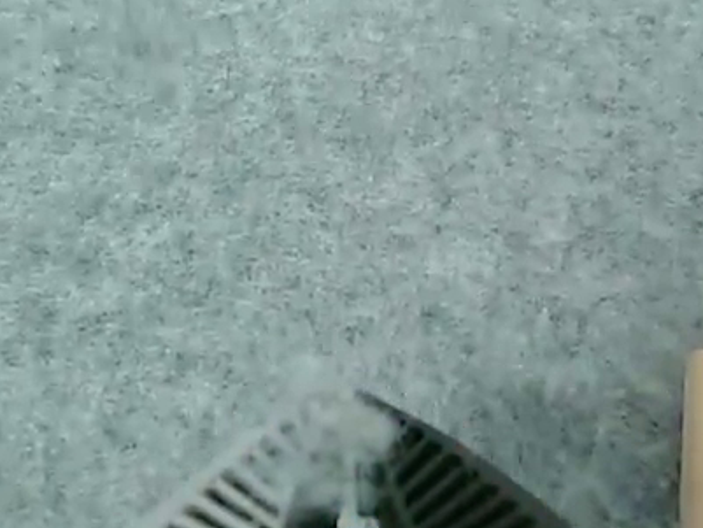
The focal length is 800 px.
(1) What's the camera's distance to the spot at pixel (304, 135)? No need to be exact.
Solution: Roughly 8 inches.
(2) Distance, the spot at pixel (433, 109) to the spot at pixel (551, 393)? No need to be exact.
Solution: Roughly 3 inches.
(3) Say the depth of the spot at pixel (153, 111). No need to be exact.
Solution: Looks like 9 inches.
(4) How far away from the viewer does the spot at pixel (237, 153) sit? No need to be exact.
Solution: Its depth is about 8 inches.
